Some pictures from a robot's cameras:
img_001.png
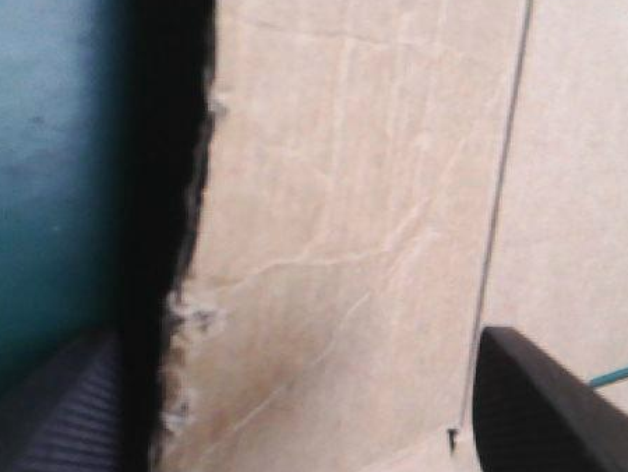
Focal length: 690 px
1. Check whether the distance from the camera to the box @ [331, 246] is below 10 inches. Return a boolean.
true
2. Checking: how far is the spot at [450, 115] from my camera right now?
6.0 inches
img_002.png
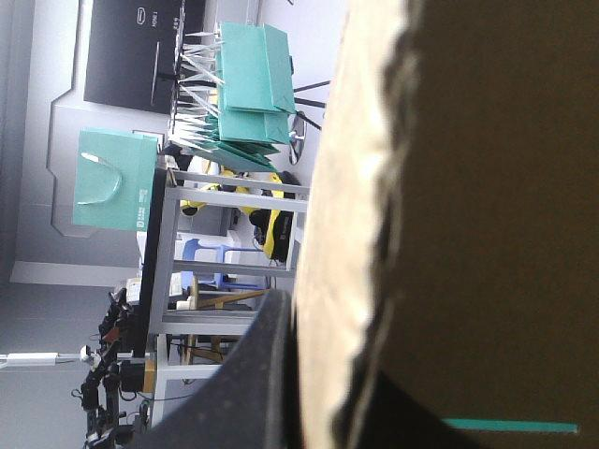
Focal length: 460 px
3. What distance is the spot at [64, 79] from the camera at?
174.4 inches
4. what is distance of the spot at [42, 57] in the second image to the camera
171.6 inches
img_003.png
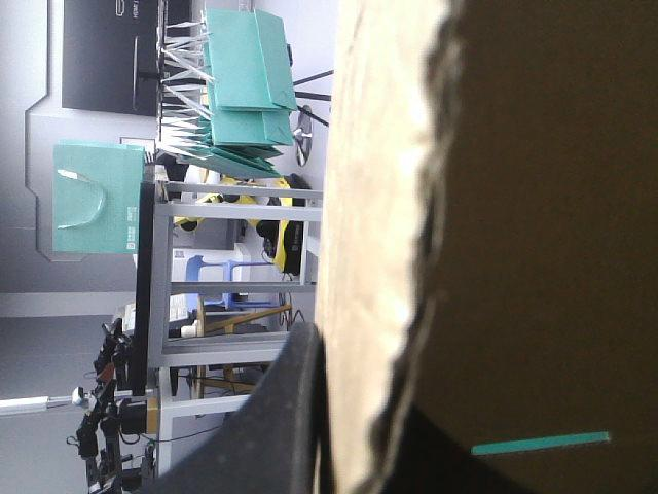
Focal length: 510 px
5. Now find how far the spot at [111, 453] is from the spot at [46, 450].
78.9 inches
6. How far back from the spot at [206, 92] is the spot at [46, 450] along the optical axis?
54.5 inches
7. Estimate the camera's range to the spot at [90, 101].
173.5 inches
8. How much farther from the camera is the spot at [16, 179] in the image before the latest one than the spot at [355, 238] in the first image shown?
169.8 inches
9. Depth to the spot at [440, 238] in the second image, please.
2.9 inches
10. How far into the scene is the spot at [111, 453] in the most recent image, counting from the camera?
69.7 inches
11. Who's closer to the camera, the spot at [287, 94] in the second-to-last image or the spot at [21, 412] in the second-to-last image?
the spot at [287, 94] in the second-to-last image
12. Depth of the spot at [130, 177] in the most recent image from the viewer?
74.2 inches
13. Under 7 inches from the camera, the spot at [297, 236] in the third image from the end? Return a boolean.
true
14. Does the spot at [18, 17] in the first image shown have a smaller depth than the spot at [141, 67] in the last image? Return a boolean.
true
